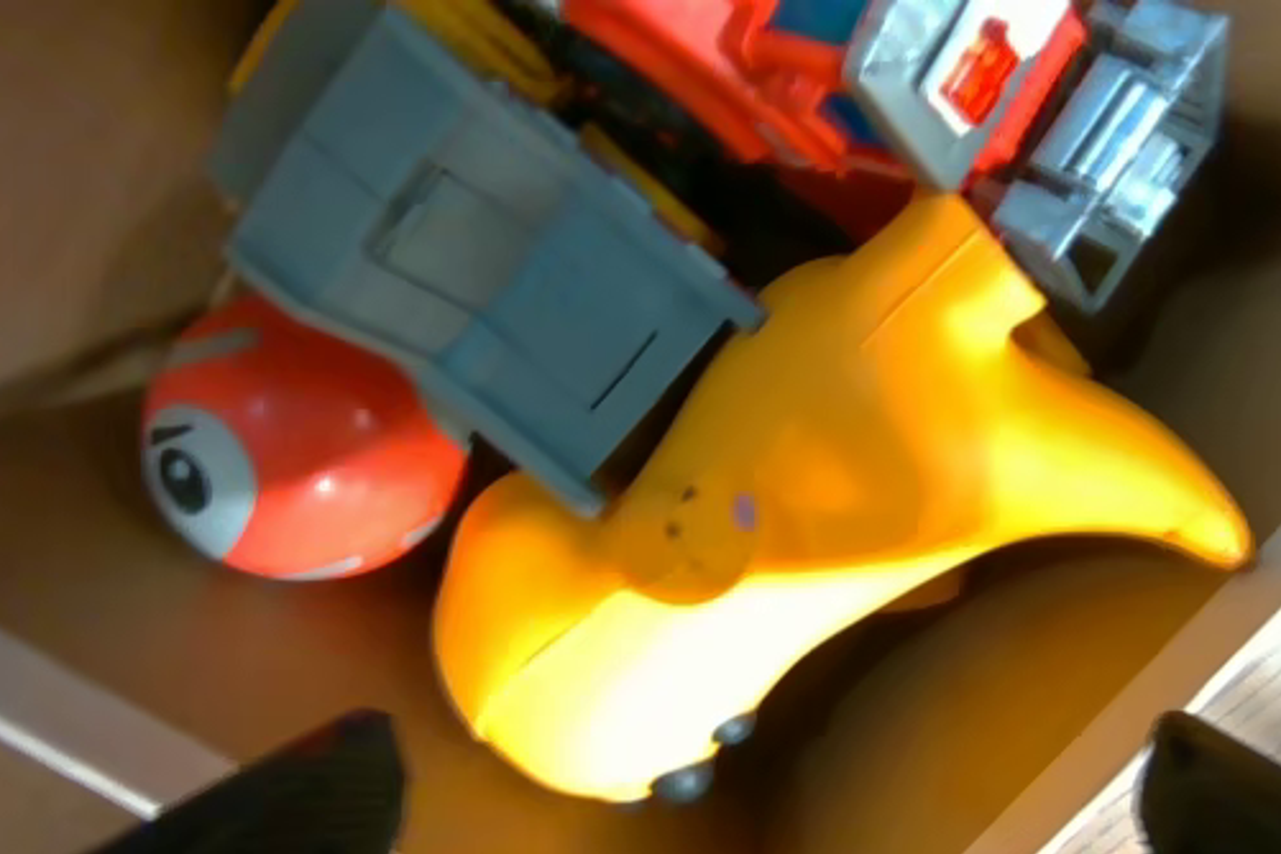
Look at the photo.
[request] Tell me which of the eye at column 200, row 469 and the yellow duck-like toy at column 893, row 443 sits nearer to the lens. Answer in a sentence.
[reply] When the eye at column 200, row 469 and the yellow duck-like toy at column 893, row 443 are compared by distance to the camera, the closer is the yellow duck-like toy.
